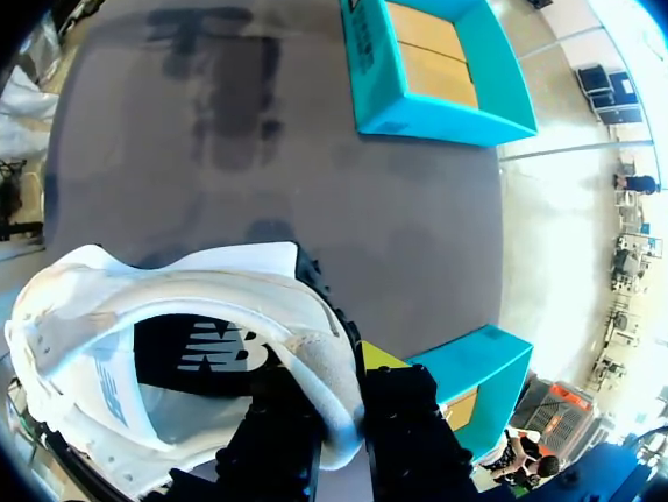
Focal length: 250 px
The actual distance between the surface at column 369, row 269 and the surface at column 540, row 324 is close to 271 centimeters.
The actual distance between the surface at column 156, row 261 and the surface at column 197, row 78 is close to 29 centimeters.
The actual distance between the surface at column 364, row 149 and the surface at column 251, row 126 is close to 18 centimeters.
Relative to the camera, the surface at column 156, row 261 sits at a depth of 30 centimeters.
